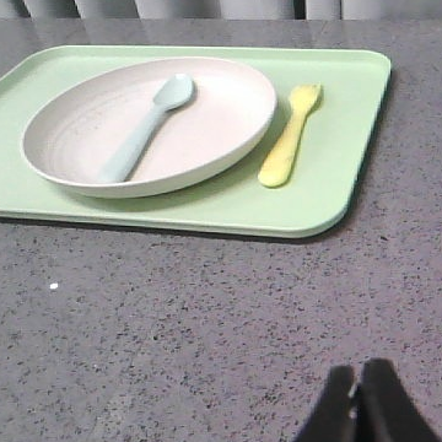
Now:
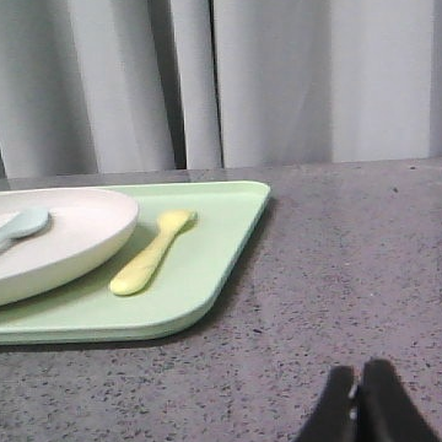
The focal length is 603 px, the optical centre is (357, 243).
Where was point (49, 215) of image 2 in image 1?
[194, 85]
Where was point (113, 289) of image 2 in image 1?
[262, 180]
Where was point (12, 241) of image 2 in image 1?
[167, 113]
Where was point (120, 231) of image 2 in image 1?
[264, 123]
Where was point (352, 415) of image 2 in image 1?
on the gripper
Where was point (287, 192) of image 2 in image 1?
[407, 61]
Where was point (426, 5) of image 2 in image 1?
out of view
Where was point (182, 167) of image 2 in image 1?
[301, 15]
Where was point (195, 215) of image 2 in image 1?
[322, 90]
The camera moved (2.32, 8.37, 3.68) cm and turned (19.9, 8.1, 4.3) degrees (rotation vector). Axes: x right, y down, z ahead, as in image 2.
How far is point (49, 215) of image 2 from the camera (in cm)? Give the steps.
In image 1: (194, 85)
Lens distortion: small
Corrected for the turn = (194, 85) rotated by (-19.9, -8.1, -4.3) degrees = (99, 312)
Disparity in y = 312 - 215 = 97 px
Pixels from centre = 312 - 243 = 69 px
Depth = (focal length * move down - pixels from centre * move ahead) / disparity = (603 * 8.37 - 69 * 3.68) / 97 = (5047.11 - 253.92) / 97 = 4793.19 / 97 = 49.4 cm
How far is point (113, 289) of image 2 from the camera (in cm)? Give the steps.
In image 1: (262, 180)
Lens distortion: small
Corrected for the turn = (262, 180) rotated by (-19.9, -8.1, -4.3) degrees = (171, 406)
Disparity in y = 406 - 289 = 117 px
Pixels from centre = 406 - 243 = 163 px
Depth = (focal length * move down - pixels from centre * move ahead) / disparity = (603 * 8.37 - 163 * 3.68) / 117 = (5047.11 - 599.84) / 117 = 4447.27 / 117 = 38.0 cm
